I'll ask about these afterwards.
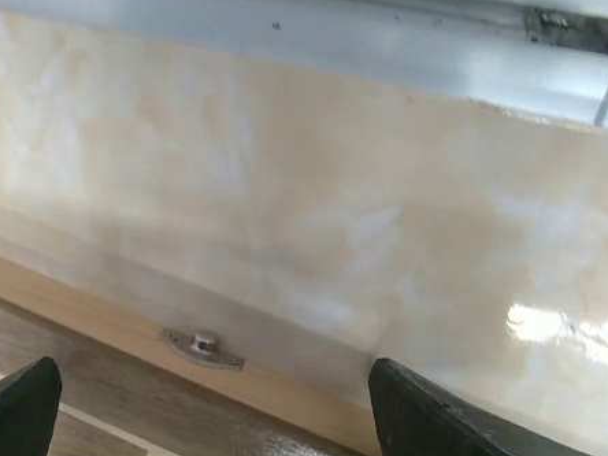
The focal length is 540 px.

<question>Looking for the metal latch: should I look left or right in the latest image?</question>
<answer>Left</answer>
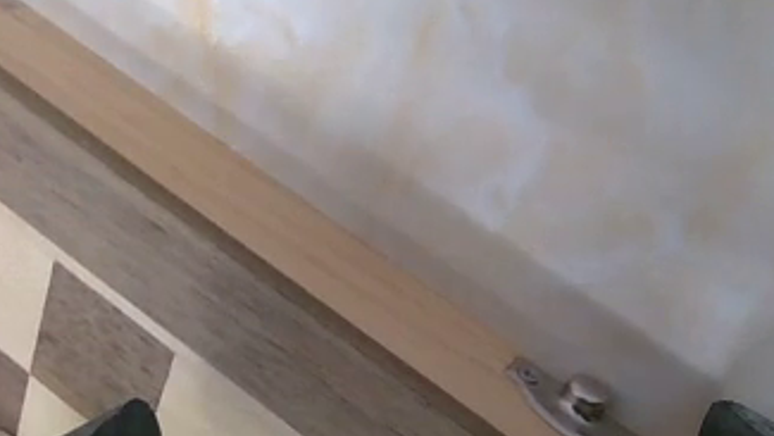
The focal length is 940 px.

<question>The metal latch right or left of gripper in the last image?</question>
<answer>Right</answer>
